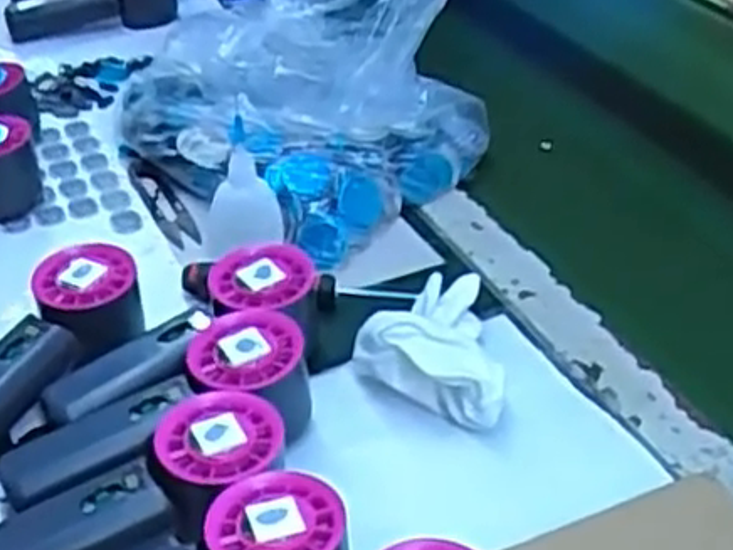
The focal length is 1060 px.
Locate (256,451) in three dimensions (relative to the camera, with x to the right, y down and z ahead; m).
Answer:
(-0.049, 0.078, 0.467)

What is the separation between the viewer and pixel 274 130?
0.718 m

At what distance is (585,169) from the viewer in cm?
83.4

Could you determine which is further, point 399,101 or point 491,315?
point 399,101

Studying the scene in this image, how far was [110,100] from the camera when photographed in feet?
2.806

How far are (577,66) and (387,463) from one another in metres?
0.529

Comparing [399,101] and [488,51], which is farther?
[488,51]

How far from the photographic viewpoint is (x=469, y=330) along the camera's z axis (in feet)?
1.925

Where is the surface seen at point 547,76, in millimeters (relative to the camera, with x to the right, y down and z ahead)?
(158, -175, 941)

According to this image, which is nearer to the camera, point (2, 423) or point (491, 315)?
point (2, 423)

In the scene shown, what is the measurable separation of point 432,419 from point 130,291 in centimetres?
17.5

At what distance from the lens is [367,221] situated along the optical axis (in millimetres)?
692

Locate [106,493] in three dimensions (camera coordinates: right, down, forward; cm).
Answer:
(-11.5, 9.6, 46.4)

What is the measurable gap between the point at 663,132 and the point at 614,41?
0.757 feet

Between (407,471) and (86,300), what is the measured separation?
190 mm

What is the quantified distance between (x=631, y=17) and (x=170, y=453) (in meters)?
0.766

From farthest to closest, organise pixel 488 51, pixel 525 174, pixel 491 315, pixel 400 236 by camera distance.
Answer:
pixel 488 51 → pixel 525 174 → pixel 400 236 → pixel 491 315

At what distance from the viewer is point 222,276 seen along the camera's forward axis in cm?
57.6

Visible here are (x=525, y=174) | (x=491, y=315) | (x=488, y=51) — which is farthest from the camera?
(x=488, y=51)

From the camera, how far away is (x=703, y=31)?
1.032 meters

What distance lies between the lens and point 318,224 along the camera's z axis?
66.7 centimetres

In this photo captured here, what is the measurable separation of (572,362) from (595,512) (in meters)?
0.117

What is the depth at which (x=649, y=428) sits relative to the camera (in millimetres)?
562
